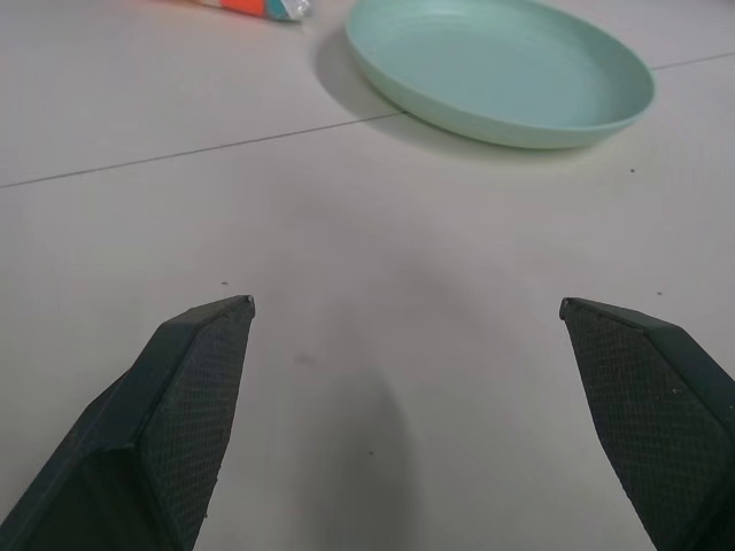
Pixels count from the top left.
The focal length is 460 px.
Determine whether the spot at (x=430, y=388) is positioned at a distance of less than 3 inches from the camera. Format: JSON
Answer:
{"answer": false}
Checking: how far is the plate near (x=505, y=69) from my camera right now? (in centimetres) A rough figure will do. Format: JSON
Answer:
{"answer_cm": 30}
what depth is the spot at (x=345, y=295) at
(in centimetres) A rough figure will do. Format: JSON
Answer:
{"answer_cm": 16}
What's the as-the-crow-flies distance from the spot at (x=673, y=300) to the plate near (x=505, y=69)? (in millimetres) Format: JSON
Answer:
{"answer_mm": 192}
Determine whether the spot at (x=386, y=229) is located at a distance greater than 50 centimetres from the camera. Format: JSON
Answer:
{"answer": false}
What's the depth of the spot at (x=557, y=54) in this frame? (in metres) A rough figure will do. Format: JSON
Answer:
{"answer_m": 0.32}
